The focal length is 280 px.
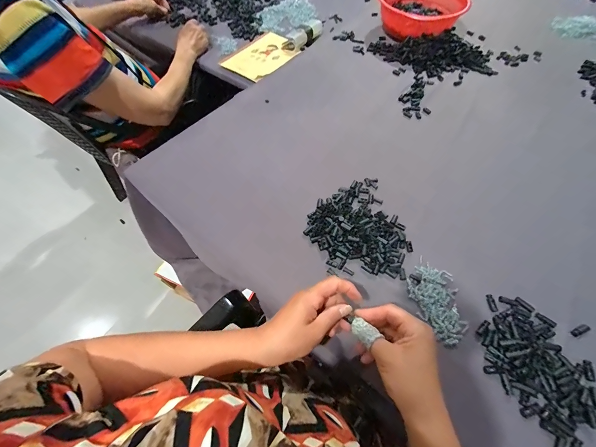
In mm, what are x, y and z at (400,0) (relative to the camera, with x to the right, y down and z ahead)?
(311, -678, 860)

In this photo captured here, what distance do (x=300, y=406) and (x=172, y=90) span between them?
2.357 ft

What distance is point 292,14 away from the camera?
93.6cm

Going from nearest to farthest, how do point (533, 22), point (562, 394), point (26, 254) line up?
point (562, 394) → point (533, 22) → point (26, 254)

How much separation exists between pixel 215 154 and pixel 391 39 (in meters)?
0.625

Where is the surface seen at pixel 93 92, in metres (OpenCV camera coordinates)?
(-0.397, -0.254, 0.549)

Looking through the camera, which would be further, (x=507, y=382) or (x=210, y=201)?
(x=210, y=201)

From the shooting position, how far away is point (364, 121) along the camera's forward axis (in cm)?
65.4

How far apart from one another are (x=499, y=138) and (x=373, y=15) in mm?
625

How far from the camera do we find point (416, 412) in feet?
0.873

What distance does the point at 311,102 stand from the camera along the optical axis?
0.685 metres

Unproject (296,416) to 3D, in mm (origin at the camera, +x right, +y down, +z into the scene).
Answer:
(-1, 204, 299)

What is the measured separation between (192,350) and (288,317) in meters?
0.123

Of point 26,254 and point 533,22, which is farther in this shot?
point 26,254

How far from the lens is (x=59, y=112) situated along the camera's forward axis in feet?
1.891

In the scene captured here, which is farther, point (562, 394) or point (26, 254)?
point (26, 254)

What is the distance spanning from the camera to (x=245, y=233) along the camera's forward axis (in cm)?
73.8

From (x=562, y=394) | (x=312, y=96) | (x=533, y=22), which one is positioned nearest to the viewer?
(x=562, y=394)

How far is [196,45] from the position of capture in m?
0.780

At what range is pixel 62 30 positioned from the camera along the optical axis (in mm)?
485

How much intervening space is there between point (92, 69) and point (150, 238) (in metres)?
0.396

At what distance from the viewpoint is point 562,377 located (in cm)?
36.8
